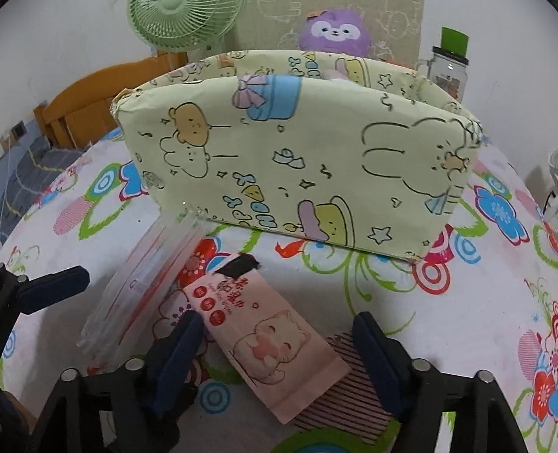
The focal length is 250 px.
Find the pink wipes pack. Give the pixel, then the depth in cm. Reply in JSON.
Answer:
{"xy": [271, 341], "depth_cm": 10.1}

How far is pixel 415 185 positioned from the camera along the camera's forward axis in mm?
99

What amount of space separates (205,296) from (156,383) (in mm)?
63

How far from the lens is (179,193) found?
0.476ft

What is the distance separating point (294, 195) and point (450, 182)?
7.8 centimetres

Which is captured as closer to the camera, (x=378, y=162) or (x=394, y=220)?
(x=378, y=162)

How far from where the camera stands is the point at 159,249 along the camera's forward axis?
12.2 centimetres

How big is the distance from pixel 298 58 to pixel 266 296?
0.210 meters

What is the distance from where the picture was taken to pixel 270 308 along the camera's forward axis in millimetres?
113

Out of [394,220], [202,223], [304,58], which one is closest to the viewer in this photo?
[394,220]

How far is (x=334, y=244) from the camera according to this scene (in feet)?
0.499

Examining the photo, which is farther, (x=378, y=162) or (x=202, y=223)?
(x=202, y=223)

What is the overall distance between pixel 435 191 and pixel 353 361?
0.091m

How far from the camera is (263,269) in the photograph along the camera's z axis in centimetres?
14.2

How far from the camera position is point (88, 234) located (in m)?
0.171

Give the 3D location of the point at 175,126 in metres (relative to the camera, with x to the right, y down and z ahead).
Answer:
(-0.051, -0.051, 0.108)

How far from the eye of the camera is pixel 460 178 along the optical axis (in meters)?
0.088

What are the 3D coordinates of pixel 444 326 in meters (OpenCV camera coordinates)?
(0.097, 0.055, 0.110)

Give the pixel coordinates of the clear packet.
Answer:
(139, 292)
